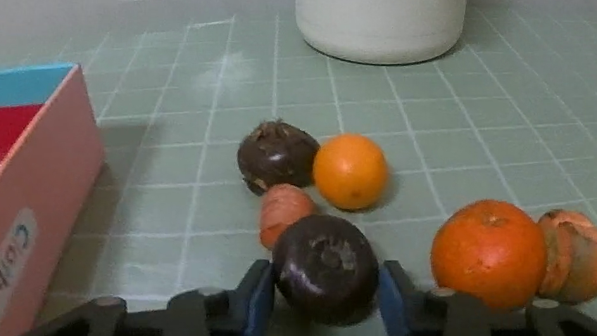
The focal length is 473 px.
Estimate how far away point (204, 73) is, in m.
0.312
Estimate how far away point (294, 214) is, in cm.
17.2
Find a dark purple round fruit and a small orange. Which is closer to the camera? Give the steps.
Dark purple round fruit: at (326, 270), depth ≈ 13.0 cm
Small orange: at (351, 169), depth ≈ 18.6 cm
Depths: 13.0 < 18.6
Closer to the camera: dark purple round fruit
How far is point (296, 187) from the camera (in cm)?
20.6
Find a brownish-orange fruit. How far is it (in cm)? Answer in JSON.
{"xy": [578, 255], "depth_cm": 14.0}
